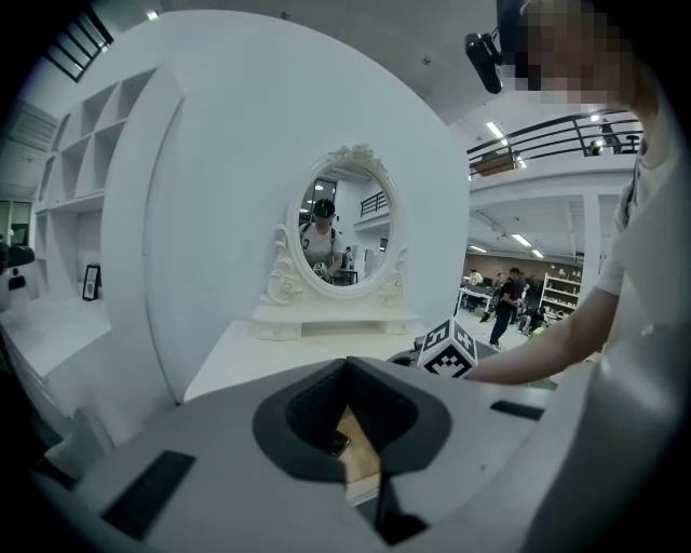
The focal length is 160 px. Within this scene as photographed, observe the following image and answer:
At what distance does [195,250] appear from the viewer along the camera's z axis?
54.9cm

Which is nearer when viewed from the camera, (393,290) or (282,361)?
(282,361)

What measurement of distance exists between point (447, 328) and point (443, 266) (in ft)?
2.840

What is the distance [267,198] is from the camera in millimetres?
612

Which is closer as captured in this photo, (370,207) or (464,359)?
(464,359)

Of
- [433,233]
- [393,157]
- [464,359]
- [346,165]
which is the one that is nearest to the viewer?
[464,359]

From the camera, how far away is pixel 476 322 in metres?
3.656

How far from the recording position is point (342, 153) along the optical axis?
609 mm

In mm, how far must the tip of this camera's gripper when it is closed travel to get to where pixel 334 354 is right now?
471

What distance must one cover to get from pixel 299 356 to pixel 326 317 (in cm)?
18.8

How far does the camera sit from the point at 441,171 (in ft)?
2.744

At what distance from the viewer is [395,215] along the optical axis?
0.760 metres

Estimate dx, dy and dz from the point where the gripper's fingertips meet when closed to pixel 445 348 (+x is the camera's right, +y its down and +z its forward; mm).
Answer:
(129, 44, 81)

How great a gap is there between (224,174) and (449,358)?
3.051 feet

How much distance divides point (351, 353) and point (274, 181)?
0.755 meters

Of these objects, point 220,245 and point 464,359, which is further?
point 220,245

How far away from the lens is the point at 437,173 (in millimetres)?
831

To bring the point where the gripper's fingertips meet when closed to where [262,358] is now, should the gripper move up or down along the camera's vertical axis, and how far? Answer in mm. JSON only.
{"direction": "down", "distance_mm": 200}

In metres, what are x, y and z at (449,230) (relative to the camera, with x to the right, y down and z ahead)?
(0.672, -0.296, 0.915)

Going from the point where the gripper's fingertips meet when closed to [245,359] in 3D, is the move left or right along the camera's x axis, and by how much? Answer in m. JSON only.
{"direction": "left", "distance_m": 0.308}

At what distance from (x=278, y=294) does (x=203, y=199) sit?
1.748ft

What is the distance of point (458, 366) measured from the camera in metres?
0.184

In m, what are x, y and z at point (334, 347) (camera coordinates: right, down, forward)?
(-0.038, 0.260, 0.571)

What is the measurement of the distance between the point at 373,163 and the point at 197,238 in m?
0.850

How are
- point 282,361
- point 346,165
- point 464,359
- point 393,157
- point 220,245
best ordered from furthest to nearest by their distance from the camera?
point 393,157, point 346,165, point 220,245, point 282,361, point 464,359

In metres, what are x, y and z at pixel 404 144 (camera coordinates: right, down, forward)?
(0.336, -0.747, 0.734)

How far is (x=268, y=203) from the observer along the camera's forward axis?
0.617m
